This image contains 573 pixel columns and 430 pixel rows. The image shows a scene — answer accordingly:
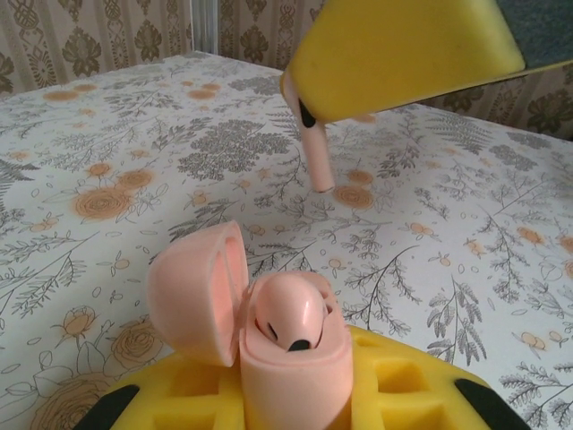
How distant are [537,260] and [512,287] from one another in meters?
0.051

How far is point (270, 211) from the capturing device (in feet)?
0.987

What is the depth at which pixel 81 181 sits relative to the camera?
1.005 ft

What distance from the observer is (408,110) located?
1.824 ft

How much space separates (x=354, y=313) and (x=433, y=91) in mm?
182

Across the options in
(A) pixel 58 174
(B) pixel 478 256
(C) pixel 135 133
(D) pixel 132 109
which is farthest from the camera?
(D) pixel 132 109

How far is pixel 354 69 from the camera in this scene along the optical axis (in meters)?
0.066

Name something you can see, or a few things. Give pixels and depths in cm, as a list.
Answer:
- coral-pink charging case [286, 385]: 5.4 cm
- hinged lid [192, 291]: 5.4 cm

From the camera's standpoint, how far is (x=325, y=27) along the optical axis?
0.064 meters

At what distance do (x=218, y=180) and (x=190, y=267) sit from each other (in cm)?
28.2

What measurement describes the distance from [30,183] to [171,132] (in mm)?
154

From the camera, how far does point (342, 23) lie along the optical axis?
6.3 cm

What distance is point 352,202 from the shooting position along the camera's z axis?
0.326 metres

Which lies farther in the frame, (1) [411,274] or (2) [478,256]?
(2) [478,256]

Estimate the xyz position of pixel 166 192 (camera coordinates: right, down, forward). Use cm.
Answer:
(-10.8, -2.1, 30.8)

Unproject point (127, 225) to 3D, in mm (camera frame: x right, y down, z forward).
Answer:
(-125, 7, 267)

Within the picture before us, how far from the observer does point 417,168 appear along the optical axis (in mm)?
396

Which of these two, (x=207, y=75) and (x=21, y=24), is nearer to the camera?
(x=21, y=24)
